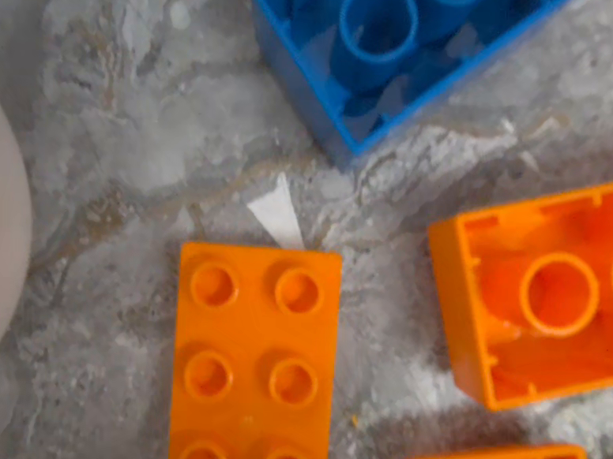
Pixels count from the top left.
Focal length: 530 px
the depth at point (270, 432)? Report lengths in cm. 10.1 cm.
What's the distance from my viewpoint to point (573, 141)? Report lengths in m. 0.117 m.
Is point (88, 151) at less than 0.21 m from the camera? Yep.
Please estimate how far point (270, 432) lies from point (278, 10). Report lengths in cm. 7.5 cm.
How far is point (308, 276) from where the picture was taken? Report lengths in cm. 10.3 cm.
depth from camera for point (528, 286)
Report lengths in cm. 10.2 cm.
